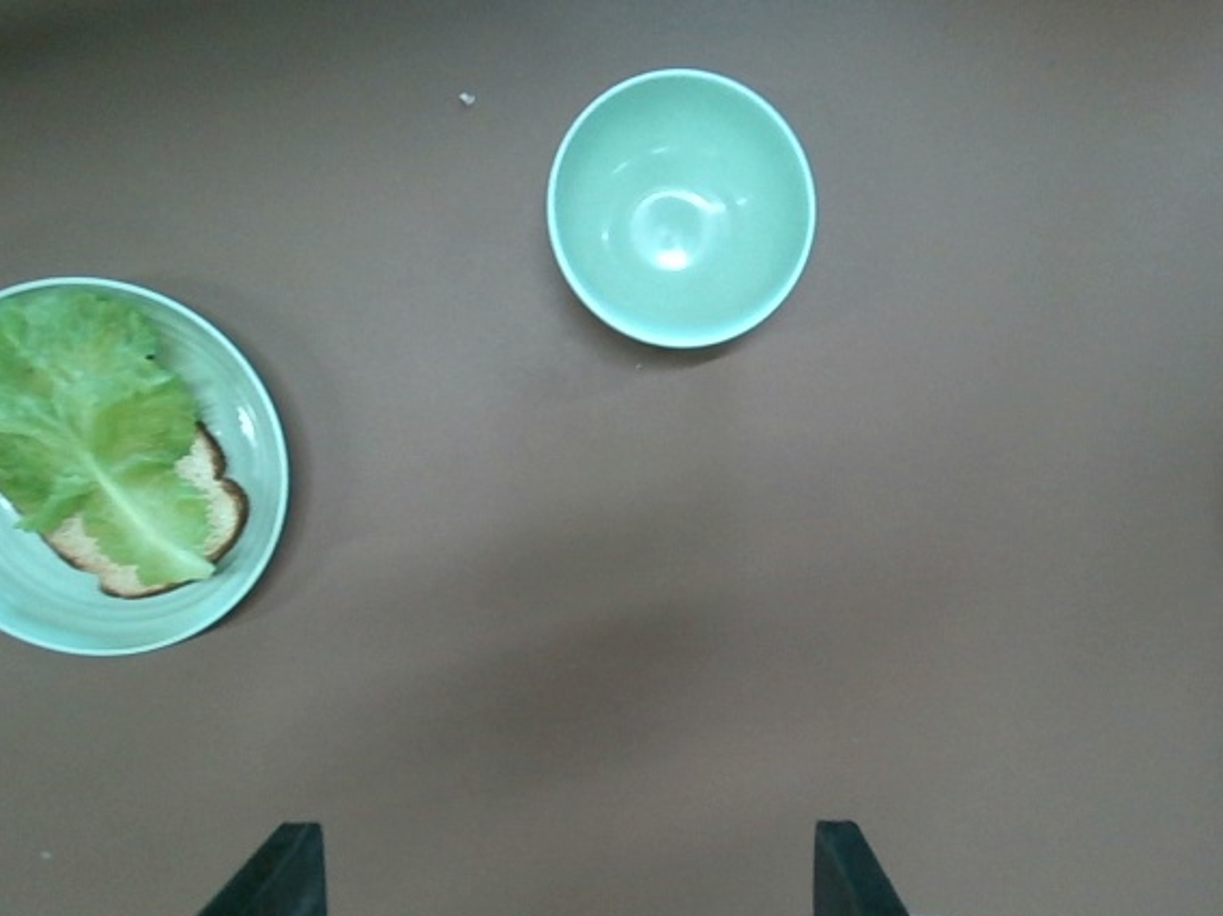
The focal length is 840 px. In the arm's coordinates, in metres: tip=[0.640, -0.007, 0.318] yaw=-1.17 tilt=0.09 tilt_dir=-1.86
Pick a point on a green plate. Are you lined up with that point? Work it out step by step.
Green plate: at (18, 613)
Spot straight below the gripper: (566, 551)
Offset right in the picture: about -0.297 m
Offset up in the picture: about -0.022 m
Picture right, in the arm's axes = (cos(yaw), sin(yaw)) = (cos(-1.17), sin(-1.17)) = (0.390, -0.921)
Picture up, in the arm's axes = (-sin(yaw), cos(yaw)) = (0.921, 0.390)
Move = offset right * picture right + offset up * picture up = -0.297 * (0.390, -0.921) + (-0.022) * (0.921, 0.390) = (-0.136, 0.265) m
New position = tip + move = (0.640, -0.007) + (-0.136, 0.265) = (0.504, 0.258) m
Length of the move = sqrt((-0.136)^2 + 0.265^2) = 0.298 m
Lined up (within 0.02 m)? 0.298 >= 0.02, so no
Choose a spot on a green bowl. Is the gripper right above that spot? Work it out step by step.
Green bowl: at (682, 205)
Spot straight below the gripper: (566, 551)
Offset right in the picture: about 0.068 m
Offset up in the picture: about 0.191 m
Picture right, in the arm's axes = (cos(yaw), sin(yaw)) = (cos(-1.17), sin(-1.17)) = (0.390, -0.921)
Picture up, in the arm's axes = (-sin(yaw), cos(yaw)) = (0.921, 0.390)
Move = offset right * picture right + offset up * picture up = 0.068 * (0.390, -0.921) + 0.191 * (0.921, 0.390) = (0.202, 0.012) m
New position = tip + move = (0.640, -0.007) + (0.202, 0.012) = (0.842, 0.005) m
Length of the move = sqrt(0.202^2 + 0.012^2) = 0.202 m
Lined up (within 0.02 m)? 0.202 >= 0.02, so no
